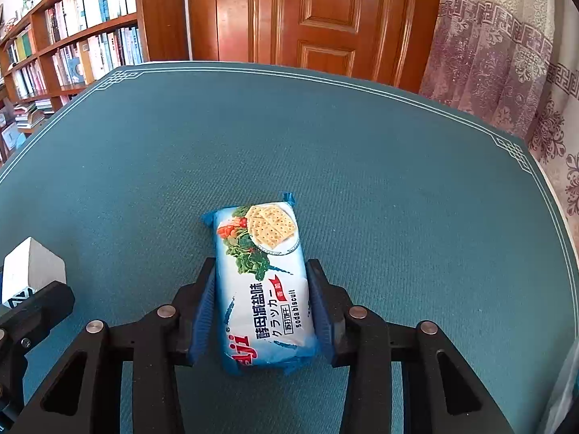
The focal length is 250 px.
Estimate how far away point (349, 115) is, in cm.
23.1
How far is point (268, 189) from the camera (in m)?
0.167
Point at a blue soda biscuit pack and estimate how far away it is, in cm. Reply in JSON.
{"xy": [265, 325], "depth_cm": 9.1}
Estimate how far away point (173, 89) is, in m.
0.280
